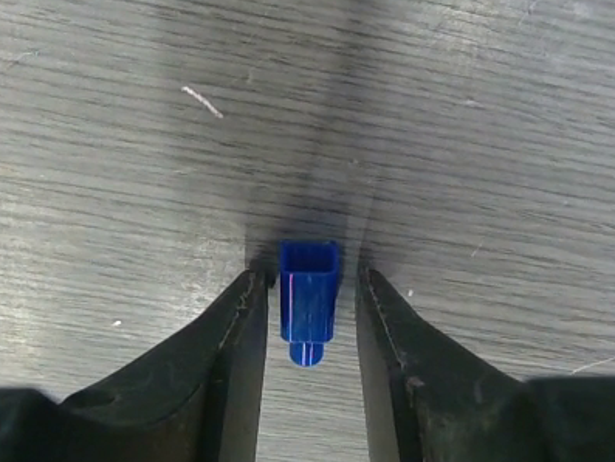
1. Is the blue pen cap at a distance of less than 20 mm from the tips of the gripper fingers?
Yes
